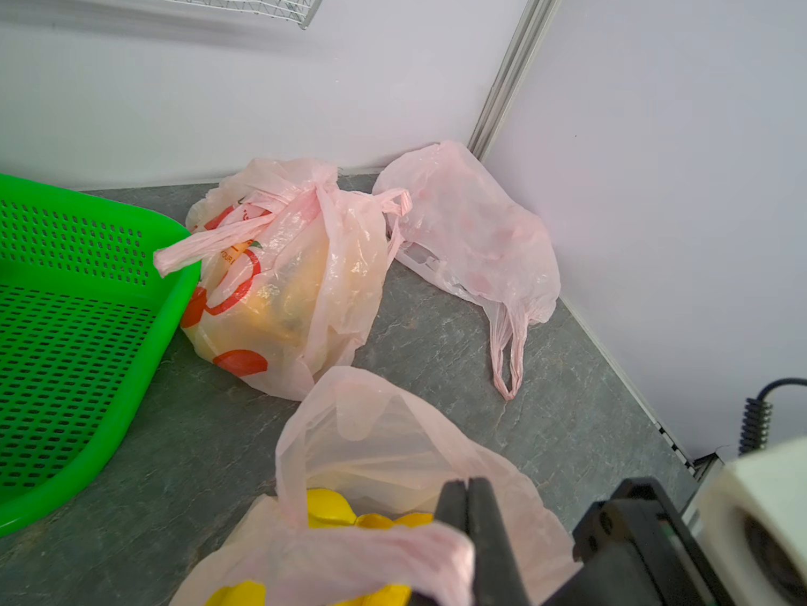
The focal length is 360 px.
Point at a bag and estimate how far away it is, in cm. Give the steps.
Pixel: (478, 244)
Endpoints: (404, 154), (533, 323)
Size in pixels = sqrt((533 - 404)^2 + (323 - 154)^2) = 213 px
Real size ≈ 35.6 cm
Distance = focal length * real size / size in pixels = 360 * 35.6 / 213 = 60.2 cm
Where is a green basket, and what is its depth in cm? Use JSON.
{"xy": [53, 338], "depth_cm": 34.7}
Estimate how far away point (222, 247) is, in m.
0.340
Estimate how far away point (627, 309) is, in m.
0.662
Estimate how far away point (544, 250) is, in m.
0.683
